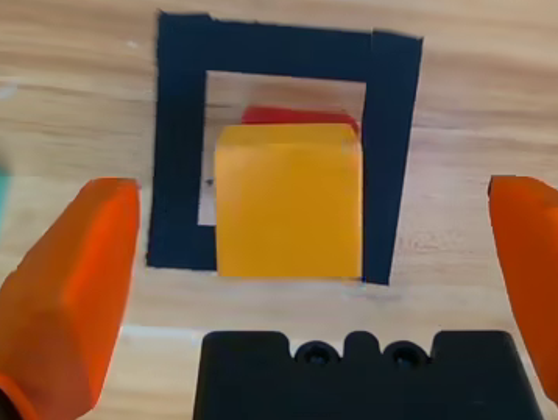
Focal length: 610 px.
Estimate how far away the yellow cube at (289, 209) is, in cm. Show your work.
Actual span ~ 4.3 cm
Endpoints: (289, 125), (289, 278)
Span in the image = 278 - 125 = 153 px
Distance from the camera = focal length * actual span / span in the image = 610 * 4.3 / 153 = 17.1 cm
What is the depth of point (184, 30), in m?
0.236
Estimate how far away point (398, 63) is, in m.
0.239
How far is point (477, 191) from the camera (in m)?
0.250
